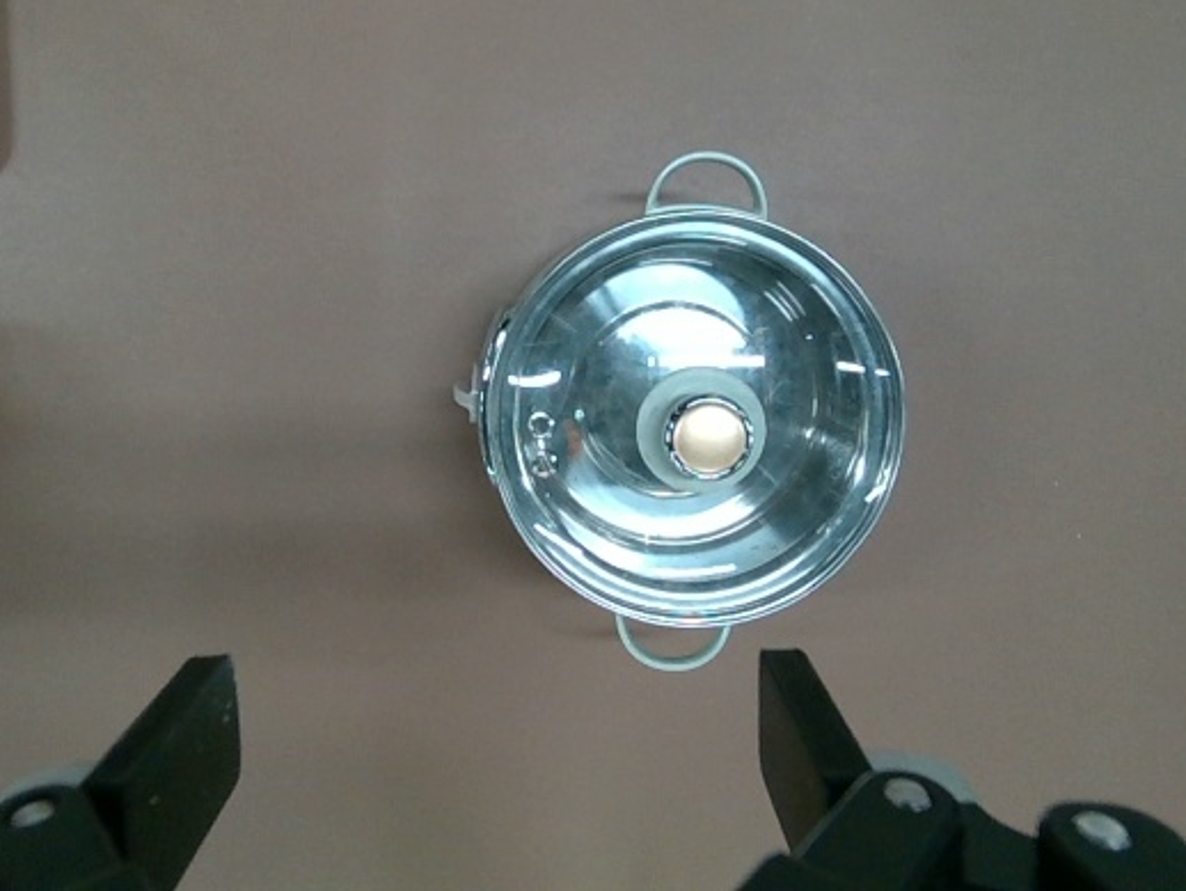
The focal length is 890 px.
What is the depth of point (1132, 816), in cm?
9.6
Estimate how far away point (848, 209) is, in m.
0.63
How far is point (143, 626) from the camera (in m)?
0.65
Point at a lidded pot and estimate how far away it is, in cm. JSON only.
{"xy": [694, 429], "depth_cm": 45.9}
